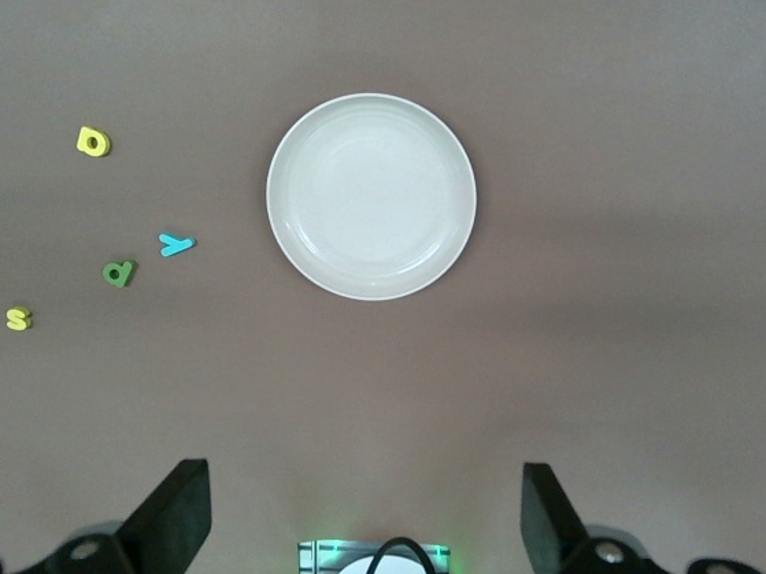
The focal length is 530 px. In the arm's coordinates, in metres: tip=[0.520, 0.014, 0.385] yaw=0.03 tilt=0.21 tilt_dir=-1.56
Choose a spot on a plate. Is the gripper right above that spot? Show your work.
Plate: pixel (370, 186)
Going straight down, the gripper lands at: (392, 217)
Error right in the image ~ -0.021 m
Error up in the image ~ 0.031 m
Image right, in the arm's axes = (cos(yaw), sin(yaw)) = (cos(0.03), sin(0.03)) = (1.000, 0.030)
Image up, in the arm's axes = (-sin(yaw), cos(yaw)) = (-0.030, 1.000)
Move = error right * image right + error up * image up = -0.021 * (1.000, 0.030) + 0.031 * (-0.030, 1.000) = (-0.022, 0.030) m
Goal = tip + move = (0.520, 0.014) + (-0.022, 0.030) = (0.498, 0.044) m
Length of the move = sqrt((-0.022)**2 + 0.030**2) = 0.037 m
Lined up (within 0.02 m)? 0.037 >= 0.02, so no
